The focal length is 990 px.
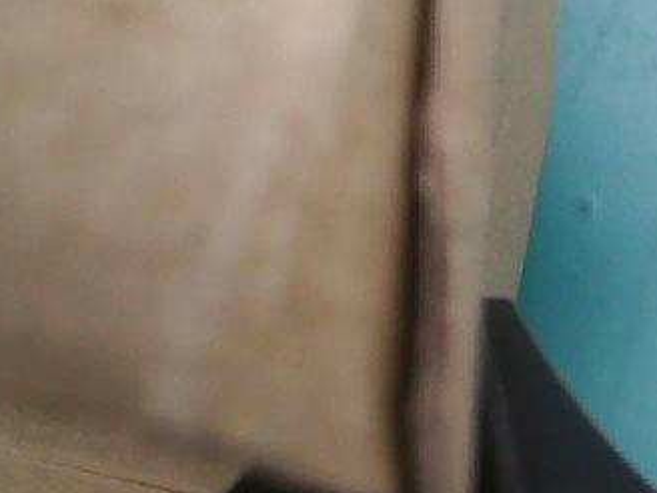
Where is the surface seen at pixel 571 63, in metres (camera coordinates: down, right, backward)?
(-0.047, 0.063, -0.249)

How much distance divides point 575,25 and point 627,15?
0.045ft

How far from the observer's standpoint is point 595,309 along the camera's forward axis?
0.255m

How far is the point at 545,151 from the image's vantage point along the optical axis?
0.828 feet

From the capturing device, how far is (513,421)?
9.1 centimetres

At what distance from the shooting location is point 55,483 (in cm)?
22.2

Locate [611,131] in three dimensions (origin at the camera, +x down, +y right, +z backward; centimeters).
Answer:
(-2.9, 7.3, -24.9)

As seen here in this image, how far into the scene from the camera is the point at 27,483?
0.223m

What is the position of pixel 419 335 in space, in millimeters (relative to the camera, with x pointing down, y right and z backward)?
(10, 10, -108)

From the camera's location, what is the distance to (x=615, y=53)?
0.247m

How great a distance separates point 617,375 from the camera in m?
0.255

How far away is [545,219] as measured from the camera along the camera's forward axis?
25.6 cm

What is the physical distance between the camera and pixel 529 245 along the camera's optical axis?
0.257 meters
